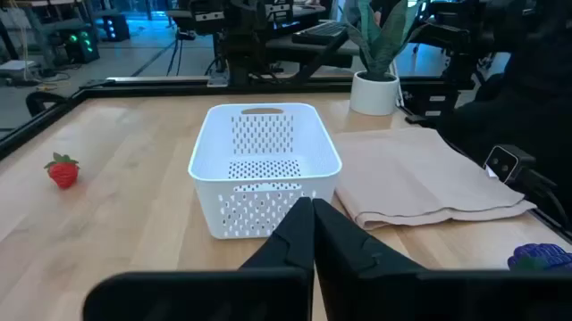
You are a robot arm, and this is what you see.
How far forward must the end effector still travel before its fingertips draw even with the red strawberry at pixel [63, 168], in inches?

9.7in

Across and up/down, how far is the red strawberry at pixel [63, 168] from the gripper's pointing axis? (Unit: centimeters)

30.0cm to the left; 7.6cm down

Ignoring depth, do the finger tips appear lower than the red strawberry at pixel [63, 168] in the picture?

yes

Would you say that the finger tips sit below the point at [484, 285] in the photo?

no

